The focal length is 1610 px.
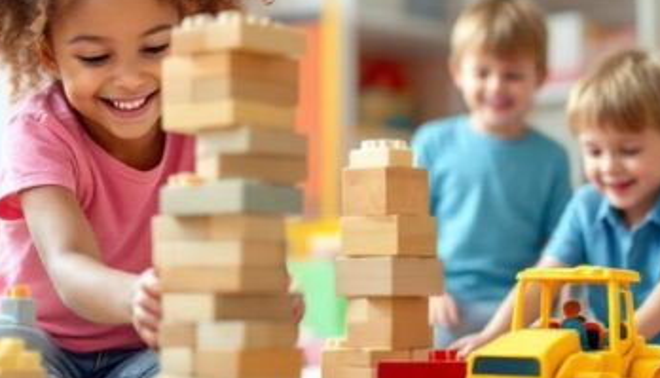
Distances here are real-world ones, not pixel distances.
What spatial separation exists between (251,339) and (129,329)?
0.82 m

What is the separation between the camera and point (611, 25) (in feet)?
17.1

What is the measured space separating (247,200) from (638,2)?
383 centimetres

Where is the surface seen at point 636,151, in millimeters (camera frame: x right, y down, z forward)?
(489, -61, 2615)

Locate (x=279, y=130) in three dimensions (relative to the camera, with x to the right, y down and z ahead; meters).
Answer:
(-0.05, -0.05, 1.47)

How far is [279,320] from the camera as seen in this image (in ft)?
4.89

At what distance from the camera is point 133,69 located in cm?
201

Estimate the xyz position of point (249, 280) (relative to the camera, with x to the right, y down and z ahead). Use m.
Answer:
(-0.07, 0.08, 1.45)

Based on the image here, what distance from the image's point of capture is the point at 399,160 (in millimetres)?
1918

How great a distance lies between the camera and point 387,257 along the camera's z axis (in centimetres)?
191

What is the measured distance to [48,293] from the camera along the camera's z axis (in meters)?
2.19

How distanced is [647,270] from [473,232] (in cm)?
63

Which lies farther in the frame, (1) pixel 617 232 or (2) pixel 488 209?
(2) pixel 488 209

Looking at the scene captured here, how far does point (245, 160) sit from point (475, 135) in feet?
6.18

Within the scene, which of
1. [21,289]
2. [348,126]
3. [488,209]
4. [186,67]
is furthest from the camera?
[348,126]

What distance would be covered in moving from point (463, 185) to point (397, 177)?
1.35m

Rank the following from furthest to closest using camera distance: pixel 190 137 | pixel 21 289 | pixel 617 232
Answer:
pixel 617 232
pixel 190 137
pixel 21 289

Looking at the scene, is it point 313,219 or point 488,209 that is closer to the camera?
point 488,209

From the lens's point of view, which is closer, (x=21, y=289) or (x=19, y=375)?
(x=19, y=375)

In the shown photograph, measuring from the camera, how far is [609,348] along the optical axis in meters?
1.82

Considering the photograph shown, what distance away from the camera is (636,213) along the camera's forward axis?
8.75 feet

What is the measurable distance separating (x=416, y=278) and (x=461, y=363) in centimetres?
13

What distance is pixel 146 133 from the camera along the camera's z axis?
2174 mm
